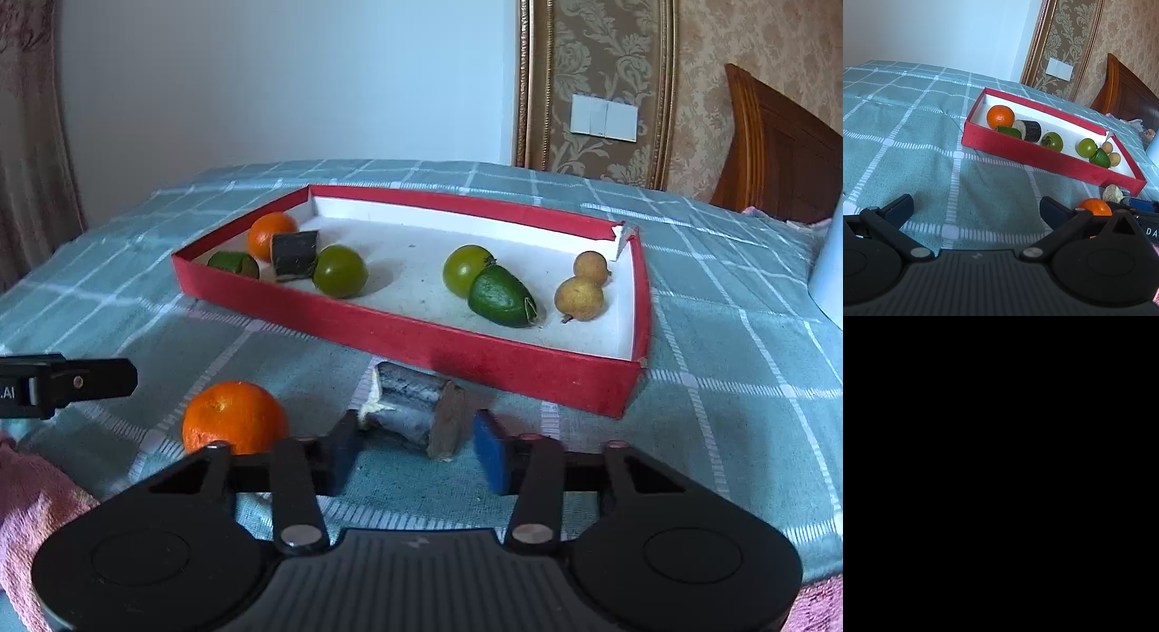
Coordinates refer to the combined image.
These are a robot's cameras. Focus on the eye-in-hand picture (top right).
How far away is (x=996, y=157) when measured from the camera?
0.239m

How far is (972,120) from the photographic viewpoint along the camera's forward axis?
273mm

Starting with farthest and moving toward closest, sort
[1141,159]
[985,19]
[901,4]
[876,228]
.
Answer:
[985,19]
[901,4]
[1141,159]
[876,228]

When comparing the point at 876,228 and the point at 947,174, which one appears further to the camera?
the point at 947,174

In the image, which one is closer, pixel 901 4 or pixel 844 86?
pixel 844 86

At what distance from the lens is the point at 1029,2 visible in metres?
0.687

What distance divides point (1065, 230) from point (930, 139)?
197 mm

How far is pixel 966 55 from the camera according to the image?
2.501 ft

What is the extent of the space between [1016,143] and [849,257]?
0.202 metres

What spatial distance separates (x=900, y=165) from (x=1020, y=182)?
13.0 centimetres

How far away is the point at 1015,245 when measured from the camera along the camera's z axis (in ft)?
0.477

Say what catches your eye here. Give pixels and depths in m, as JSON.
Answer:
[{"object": "teal checked cloth", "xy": [892, 143], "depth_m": 0.198}, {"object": "red box", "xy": [1033, 158], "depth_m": 0.238}]

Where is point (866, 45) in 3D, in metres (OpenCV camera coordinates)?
(-0.551, -0.476, 0.551)

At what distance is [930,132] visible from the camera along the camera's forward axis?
237mm

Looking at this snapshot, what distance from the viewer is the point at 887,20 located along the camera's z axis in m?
0.528

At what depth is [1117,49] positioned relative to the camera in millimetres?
999

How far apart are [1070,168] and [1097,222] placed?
0.156 meters

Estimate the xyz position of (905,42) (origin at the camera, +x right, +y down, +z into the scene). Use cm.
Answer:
(-38.7, -48.8, 62.2)
